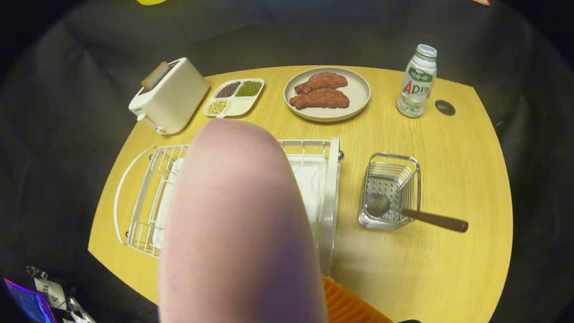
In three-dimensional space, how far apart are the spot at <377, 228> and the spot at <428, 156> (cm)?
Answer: 19.0 cm
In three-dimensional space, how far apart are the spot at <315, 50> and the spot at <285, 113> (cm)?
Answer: 27.8 cm
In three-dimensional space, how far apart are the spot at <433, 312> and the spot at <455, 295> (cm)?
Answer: 4.9 cm
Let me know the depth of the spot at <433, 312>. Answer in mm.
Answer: 192 mm
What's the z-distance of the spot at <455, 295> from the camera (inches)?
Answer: 7.7 in
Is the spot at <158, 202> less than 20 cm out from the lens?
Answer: no
